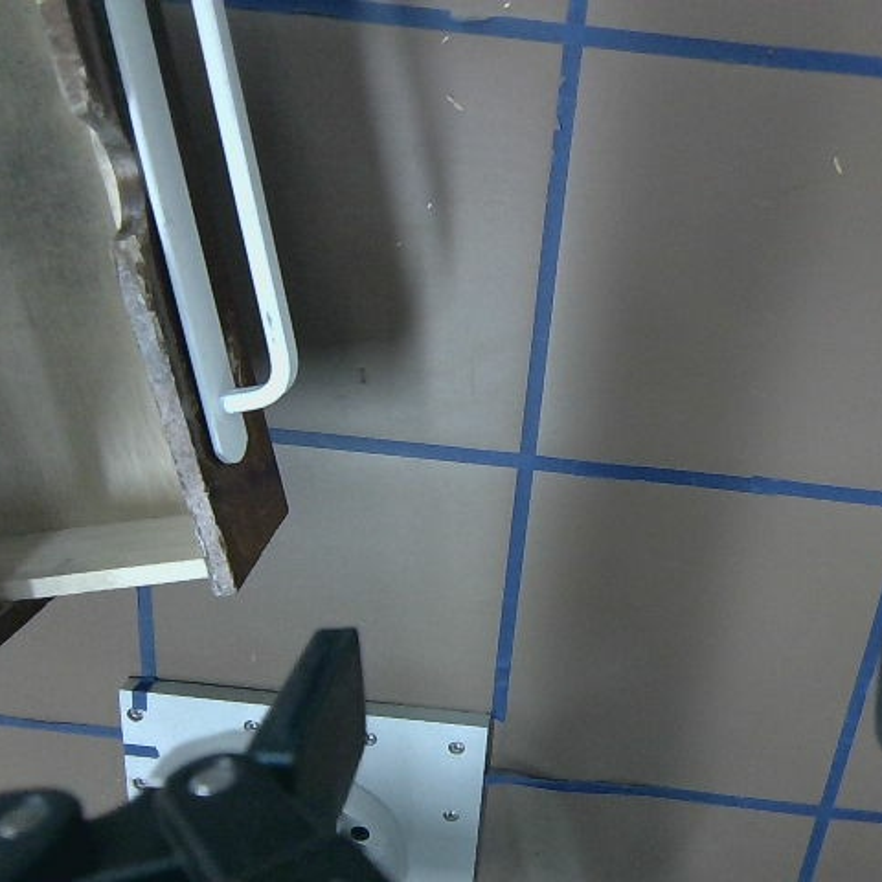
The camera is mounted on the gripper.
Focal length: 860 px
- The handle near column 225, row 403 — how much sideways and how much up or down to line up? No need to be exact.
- 14 centimetres to the left, 2 centimetres up
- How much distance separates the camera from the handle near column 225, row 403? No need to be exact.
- roughly 33 centimetres
